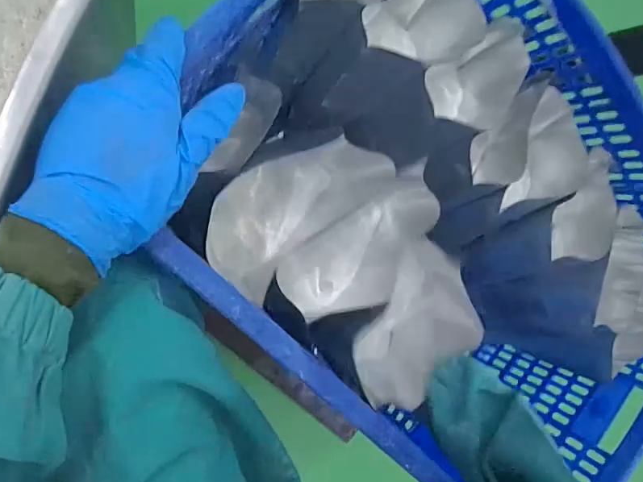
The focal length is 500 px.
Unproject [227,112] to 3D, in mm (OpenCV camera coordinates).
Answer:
(-47, -70, 257)

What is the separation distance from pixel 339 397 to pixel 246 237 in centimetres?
24.2

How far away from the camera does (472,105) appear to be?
0.57m

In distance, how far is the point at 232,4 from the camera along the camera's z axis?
0.28 metres

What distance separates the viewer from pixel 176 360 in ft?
0.91

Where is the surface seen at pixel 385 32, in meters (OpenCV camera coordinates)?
(0.084, -0.246, 0.546)

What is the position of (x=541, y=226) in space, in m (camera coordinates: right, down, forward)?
(0.230, -0.025, 0.482)

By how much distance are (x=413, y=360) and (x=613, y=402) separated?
29.9cm

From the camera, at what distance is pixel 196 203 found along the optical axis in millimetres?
355

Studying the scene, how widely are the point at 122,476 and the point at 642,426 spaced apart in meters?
0.56

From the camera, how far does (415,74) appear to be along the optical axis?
0.40 meters

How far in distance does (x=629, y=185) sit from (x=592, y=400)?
0.864 ft

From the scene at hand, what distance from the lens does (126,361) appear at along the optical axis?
0.807ft

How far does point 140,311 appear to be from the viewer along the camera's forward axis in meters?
0.26

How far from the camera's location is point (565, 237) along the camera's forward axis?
0.61 metres

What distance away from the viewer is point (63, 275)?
0.646 ft
